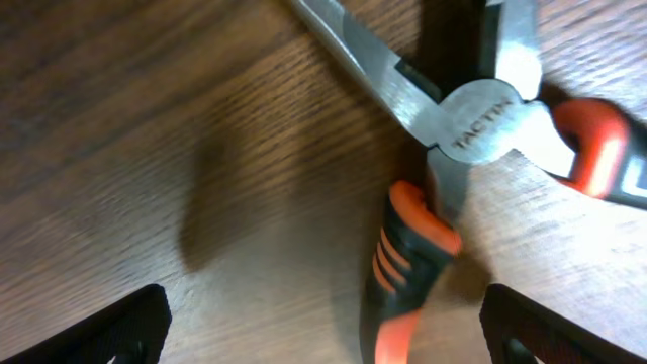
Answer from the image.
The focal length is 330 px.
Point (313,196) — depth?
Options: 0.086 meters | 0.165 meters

0.086 meters

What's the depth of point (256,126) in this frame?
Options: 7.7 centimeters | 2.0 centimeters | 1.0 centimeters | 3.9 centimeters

7.7 centimeters

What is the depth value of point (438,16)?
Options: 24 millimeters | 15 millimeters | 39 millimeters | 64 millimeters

64 millimeters

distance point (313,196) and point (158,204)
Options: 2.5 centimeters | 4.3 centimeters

4.3 centimeters

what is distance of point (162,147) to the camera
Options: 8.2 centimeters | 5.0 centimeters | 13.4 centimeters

8.2 centimeters

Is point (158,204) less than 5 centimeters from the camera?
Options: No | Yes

No

